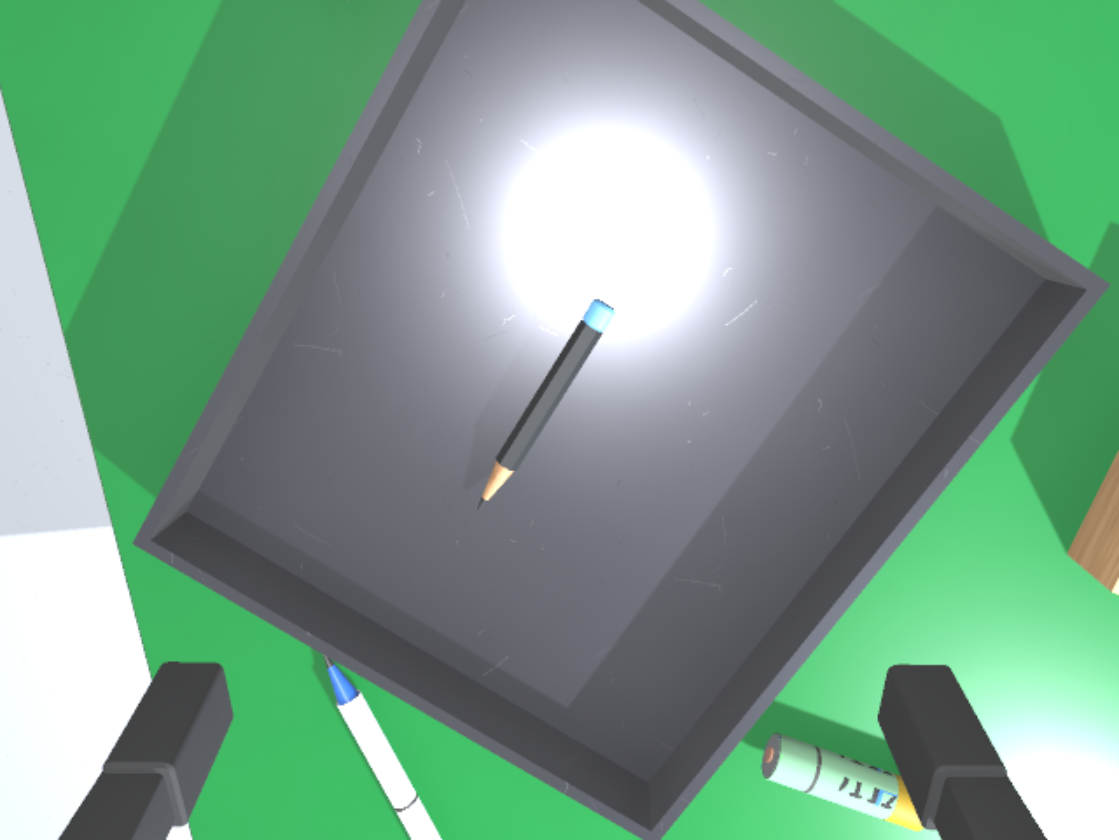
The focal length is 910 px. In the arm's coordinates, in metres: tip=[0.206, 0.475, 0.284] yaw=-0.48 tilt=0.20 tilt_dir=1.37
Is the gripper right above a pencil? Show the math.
Pencil: pixel (549, 394)
Spot straight below the gripper: (589, 386)
Gap right in the picture ≈ -0.014 m
Gap up in the picture ≈ -0.001 m
Picture right, in the arm's axes = (cos(yaw), sin(yaw)) = (cos(-0.48), sin(-0.48)) = (0.887, -0.462)
Picture up, in the arm's axes = (-sin(yaw), cos(yaw)) = (0.462, 0.887)
Move = gap right × picture right + gap up × picture up = -0.014 × (0.887, -0.462) + (-0.001) × (0.462, 0.887) = (-0.013, 0.006) m
New position = tip + move = (0.206, 0.475) + (-0.013, 0.006) = (0.193, 0.481) m
Distance to move = √((-0.013)² + 0.006²) = 0.014 m
Lined up (within 0.02 m)? 0.014 < 0.02, so yes
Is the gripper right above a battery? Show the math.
Battery: pixel (838, 779)
Spot straight below the gripper: (589, 386)
Gap right in the picture ≈ 0.100 m
Gap up in the picture ≈ -0.152 m
Picture right, in the arm's axes = (cos(yaw), sin(yaw)) = (cos(-0.48), sin(-0.48)) = (0.887, -0.462)
Picture up, in the arm's axes = (-sin(yaw), cos(yaw)) = (0.462, 0.887)
Move = gap right × picture right + gap up × picture up = 0.100 × (0.887, -0.462) + (-0.152) × (0.462, 0.887) = (0.018, -0.181) m
New position = tip + move = (0.206, 0.475) + (0.018, -0.181) = (0.224, 0.294) m
Distance to move = √(0.018² + (-0.181)²) = 0.182 m
Lined up (within 0.02 m)? 0.182 ≥ 0.02, so no
